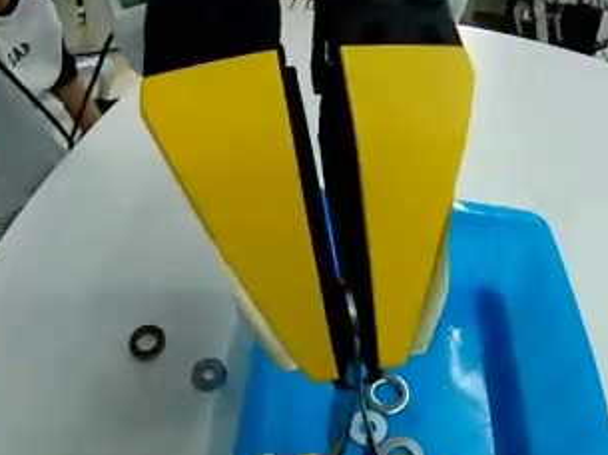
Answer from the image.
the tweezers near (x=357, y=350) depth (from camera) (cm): 5.8
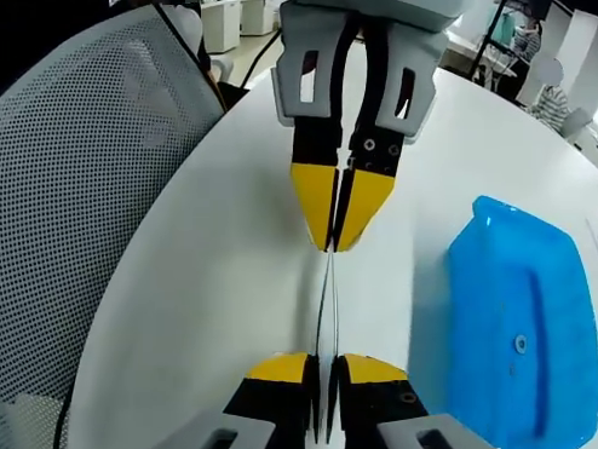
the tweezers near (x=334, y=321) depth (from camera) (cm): 13.6
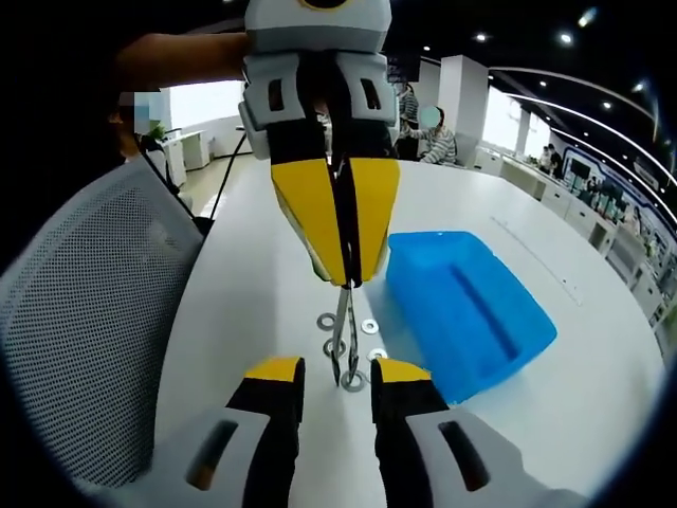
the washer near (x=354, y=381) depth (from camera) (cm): 15.2
